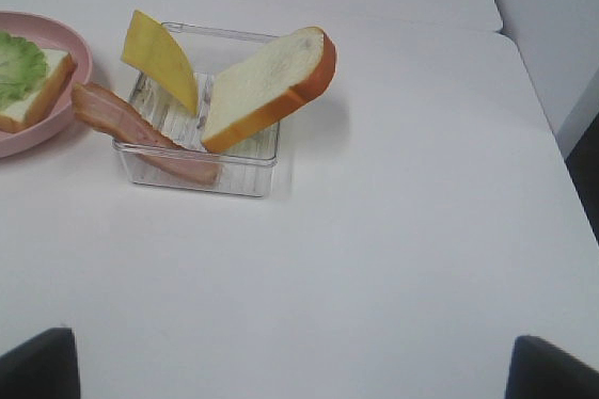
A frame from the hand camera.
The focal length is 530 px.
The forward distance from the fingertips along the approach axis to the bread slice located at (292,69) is 36.2 cm.
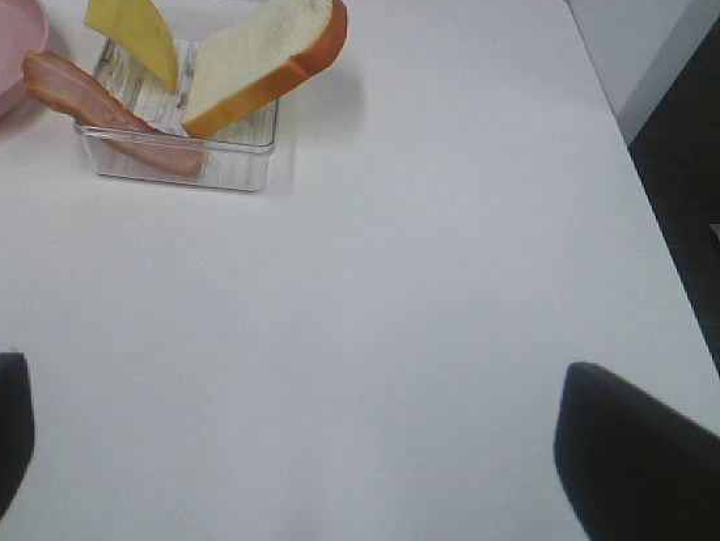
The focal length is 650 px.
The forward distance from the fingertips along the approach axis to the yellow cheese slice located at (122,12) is 41.9 cm.
